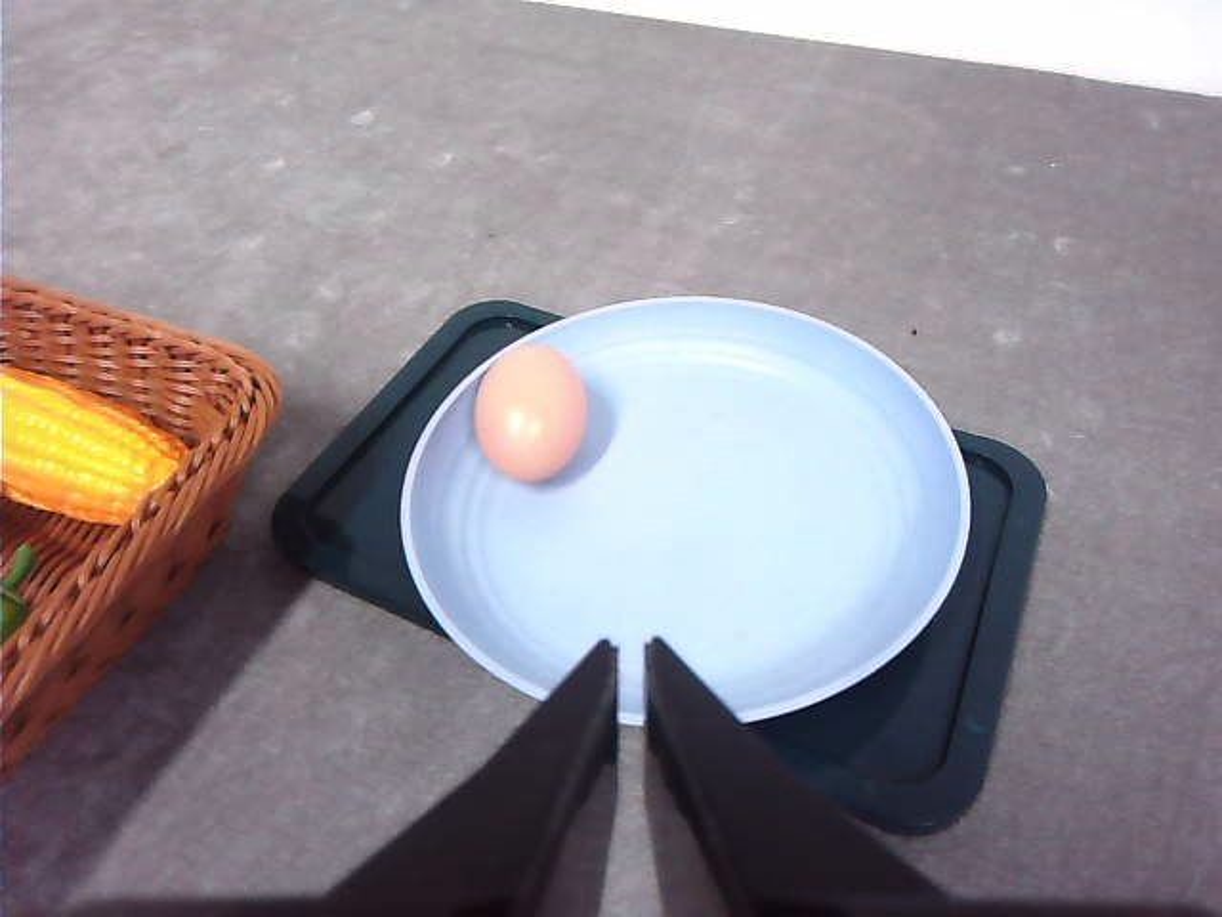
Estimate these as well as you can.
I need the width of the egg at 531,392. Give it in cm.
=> 4.2 centimeters
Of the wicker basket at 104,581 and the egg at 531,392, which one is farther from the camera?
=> the egg
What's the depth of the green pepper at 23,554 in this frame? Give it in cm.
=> 29.2 centimeters
